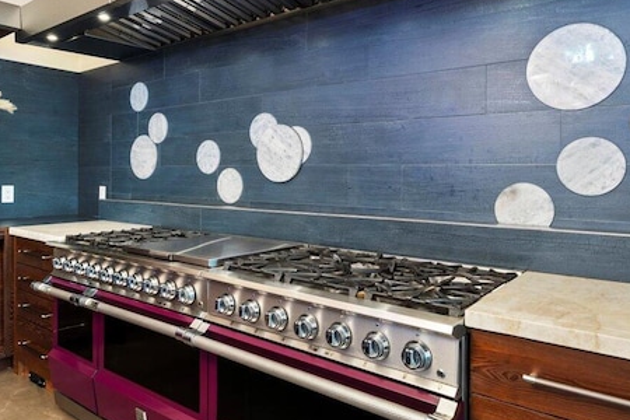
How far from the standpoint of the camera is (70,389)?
2.10m

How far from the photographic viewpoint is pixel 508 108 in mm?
1623

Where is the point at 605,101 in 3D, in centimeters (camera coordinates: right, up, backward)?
(88, 33, -146)

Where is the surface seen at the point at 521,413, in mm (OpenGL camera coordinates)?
(440, -436, -1055)

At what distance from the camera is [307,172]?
2.13 m

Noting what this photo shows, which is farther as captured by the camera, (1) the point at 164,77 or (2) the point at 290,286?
(1) the point at 164,77

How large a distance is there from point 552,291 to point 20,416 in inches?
91.8

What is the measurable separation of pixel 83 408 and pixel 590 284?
2.06 meters

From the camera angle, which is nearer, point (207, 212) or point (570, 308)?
point (570, 308)

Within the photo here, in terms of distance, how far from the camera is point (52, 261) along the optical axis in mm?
2188

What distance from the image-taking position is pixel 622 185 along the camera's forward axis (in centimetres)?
146

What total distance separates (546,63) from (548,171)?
0.35m

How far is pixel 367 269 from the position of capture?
1541 mm

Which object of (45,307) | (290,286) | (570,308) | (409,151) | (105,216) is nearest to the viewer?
(570,308)

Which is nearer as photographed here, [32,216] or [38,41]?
[38,41]

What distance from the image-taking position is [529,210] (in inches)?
63.2

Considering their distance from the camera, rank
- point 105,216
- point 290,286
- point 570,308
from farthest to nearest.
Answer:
point 105,216, point 290,286, point 570,308

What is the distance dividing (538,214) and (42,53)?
3.23 metres

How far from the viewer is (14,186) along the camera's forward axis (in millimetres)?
2924

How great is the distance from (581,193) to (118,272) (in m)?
1.68

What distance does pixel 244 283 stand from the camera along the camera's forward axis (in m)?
1.43

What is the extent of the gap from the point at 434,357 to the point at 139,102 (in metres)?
2.43

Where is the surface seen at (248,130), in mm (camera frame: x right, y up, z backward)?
(-340, 401, -2316)
